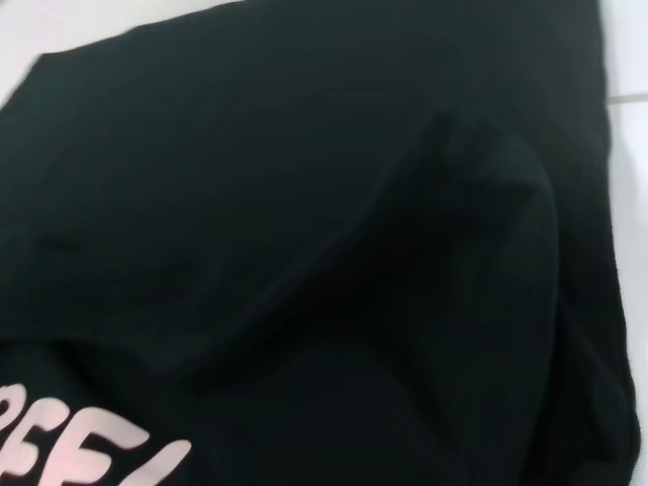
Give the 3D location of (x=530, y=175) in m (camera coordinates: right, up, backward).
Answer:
(0.093, 0.032, -0.286)

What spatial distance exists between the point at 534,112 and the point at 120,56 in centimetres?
38.8

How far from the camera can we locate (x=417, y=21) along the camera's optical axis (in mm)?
413

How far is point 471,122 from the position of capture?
1.071 ft

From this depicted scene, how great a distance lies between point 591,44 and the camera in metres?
0.336

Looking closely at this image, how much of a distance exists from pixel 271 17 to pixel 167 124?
0.122m

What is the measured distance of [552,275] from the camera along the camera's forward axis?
25.9 centimetres

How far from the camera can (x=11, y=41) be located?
2.433 ft

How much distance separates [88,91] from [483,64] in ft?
1.139

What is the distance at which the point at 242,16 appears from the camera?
1.656 ft

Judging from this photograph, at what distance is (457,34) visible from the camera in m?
0.387

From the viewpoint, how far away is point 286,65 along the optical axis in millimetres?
442

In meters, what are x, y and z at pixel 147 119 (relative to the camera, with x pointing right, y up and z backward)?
(-0.139, 0.095, -0.468)

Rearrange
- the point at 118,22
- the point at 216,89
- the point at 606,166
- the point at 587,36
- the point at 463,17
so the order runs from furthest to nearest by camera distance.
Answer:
the point at 118,22
the point at 216,89
the point at 463,17
the point at 587,36
the point at 606,166

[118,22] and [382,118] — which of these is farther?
[118,22]

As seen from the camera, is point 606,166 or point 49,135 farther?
point 49,135

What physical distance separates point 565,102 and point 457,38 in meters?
0.098

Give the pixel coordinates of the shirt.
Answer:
[305,203]

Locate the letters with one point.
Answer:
[82,457]
